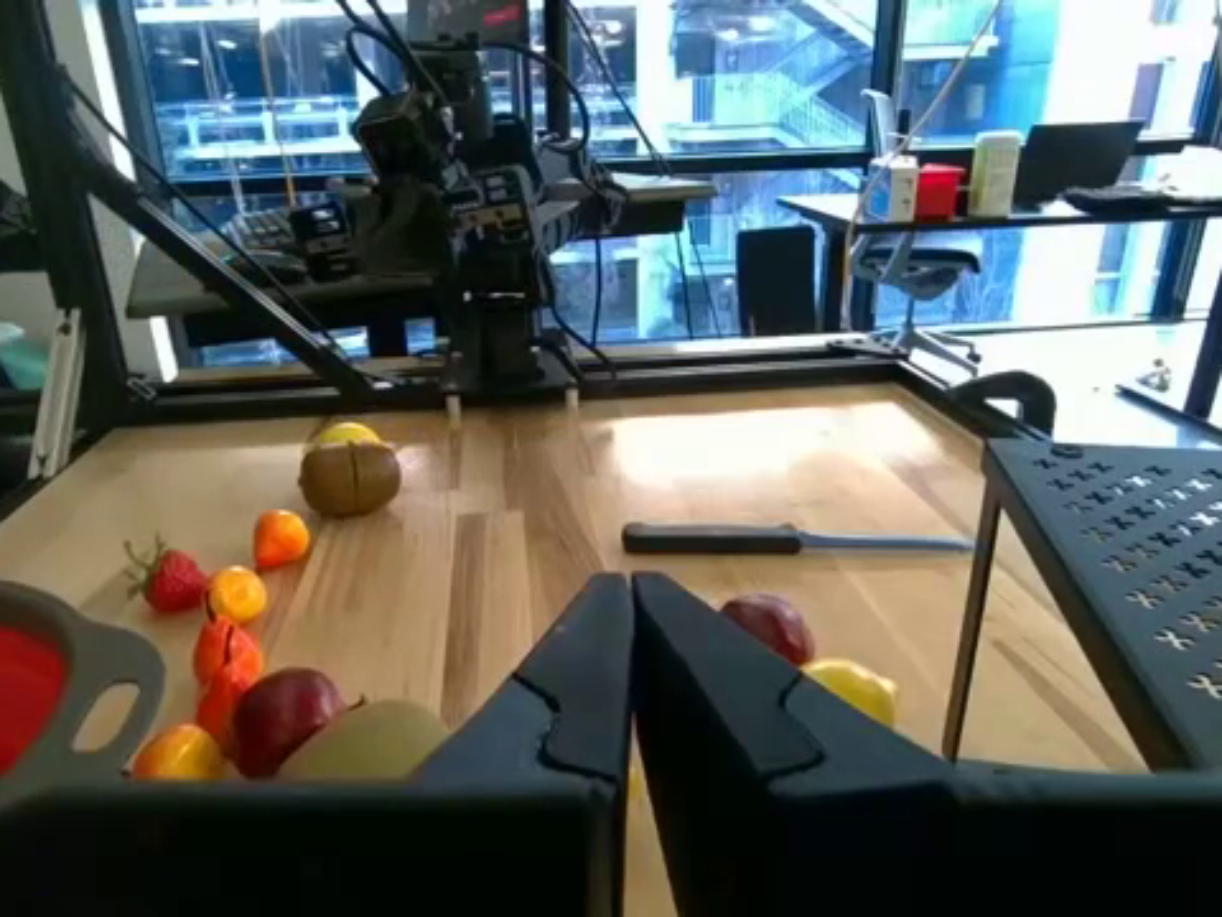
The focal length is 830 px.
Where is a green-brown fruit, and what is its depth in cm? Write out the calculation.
Pixel: (350, 482)
Edge pixels: (299, 480), (400, 480)
Size in the image = 400 - 299 = 101 px
Actual size ≈ 6.6 cm
Distance = focal length * actual size / size in the image = 830 * 6.6 / 101 = 54.2 cm
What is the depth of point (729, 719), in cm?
6.6
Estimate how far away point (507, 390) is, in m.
0.74
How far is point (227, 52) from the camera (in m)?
3.33
